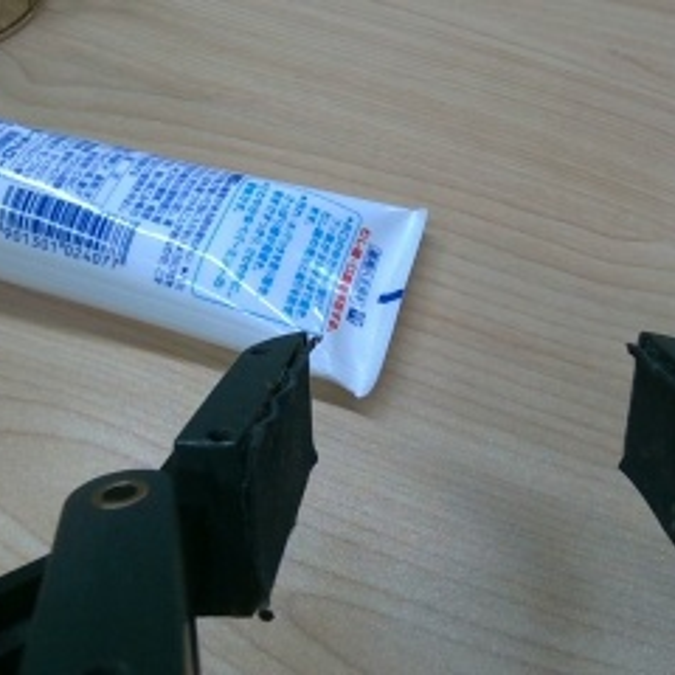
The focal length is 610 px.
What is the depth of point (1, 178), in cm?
14.3
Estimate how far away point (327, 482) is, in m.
0.139
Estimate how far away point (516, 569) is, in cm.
12.9
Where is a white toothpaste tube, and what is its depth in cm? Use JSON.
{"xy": [237, 260], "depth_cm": 14.5}
